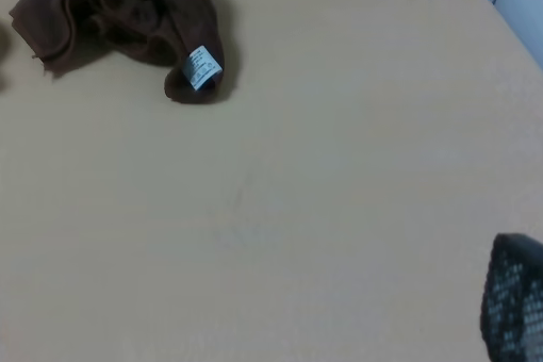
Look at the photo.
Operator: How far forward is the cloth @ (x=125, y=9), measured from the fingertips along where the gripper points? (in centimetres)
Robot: 42
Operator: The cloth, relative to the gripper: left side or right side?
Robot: left
